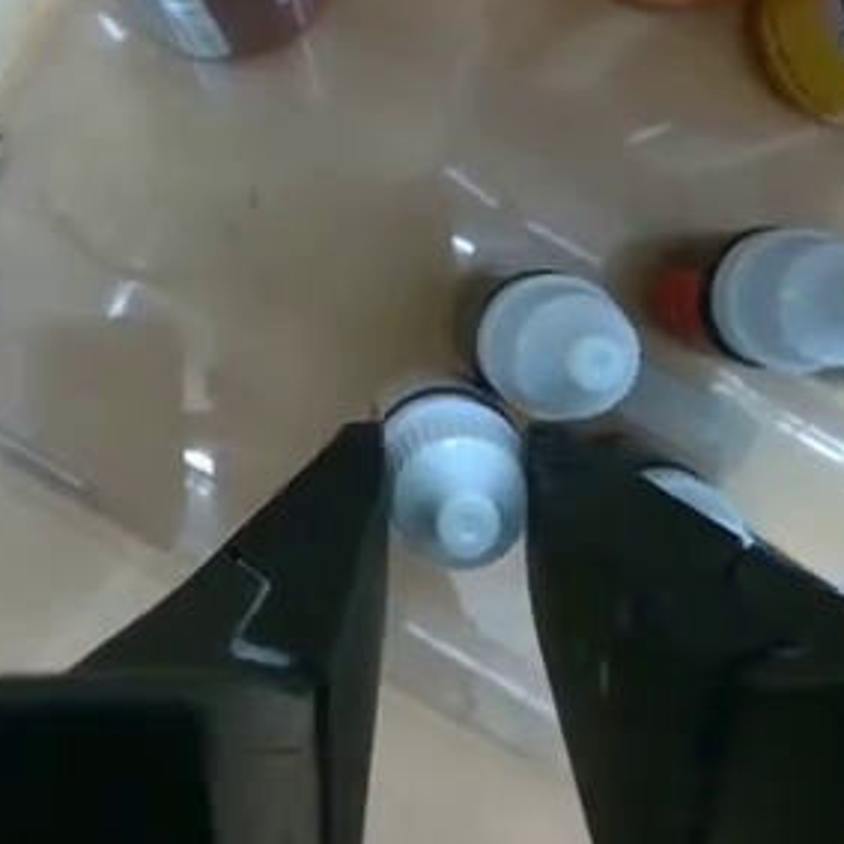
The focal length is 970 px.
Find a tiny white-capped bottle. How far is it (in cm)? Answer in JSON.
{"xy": [791, 305], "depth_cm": 11.2}
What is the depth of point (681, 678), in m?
0.07
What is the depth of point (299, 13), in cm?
13.6
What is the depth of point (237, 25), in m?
0.13
